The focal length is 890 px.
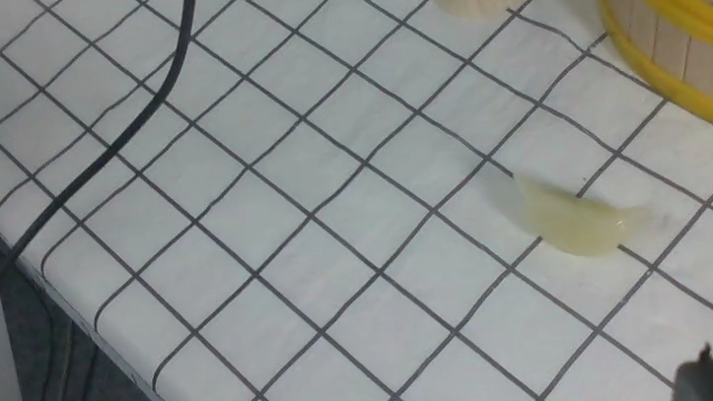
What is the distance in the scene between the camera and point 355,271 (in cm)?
42.5

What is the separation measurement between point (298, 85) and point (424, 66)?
0.230ft

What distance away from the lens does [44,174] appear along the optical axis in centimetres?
50.1

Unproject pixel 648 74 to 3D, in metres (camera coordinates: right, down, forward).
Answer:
(0.143, -0.062, 0.435)

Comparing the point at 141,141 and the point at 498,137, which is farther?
the point at 141,141

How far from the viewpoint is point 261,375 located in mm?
409

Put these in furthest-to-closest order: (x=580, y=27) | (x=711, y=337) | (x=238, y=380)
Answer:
(x=580, y=27), (x=238, y=380), (x=711, y=337)

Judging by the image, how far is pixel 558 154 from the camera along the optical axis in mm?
432

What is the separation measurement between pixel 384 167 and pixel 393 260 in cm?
5.4

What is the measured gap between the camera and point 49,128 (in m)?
0.52

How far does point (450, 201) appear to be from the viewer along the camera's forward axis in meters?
0.43

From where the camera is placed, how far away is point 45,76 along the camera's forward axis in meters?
0.54

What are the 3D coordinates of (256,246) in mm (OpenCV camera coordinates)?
(-49, 23, 445)

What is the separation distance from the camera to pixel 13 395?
0.57m

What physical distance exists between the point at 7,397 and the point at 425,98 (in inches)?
12.69

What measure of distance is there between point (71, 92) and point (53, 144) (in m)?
0.04

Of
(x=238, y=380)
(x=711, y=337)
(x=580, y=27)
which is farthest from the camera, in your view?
(x=580, y=27)

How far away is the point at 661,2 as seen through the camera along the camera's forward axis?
15.44 inches

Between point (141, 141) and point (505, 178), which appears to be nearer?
point (505, 178)

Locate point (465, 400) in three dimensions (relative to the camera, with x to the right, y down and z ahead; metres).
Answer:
(0.047, 0.086, 0.381)

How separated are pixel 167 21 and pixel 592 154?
26.8cm

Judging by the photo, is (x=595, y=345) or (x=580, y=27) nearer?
(x=595, y=345)

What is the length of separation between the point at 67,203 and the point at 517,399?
263 mm
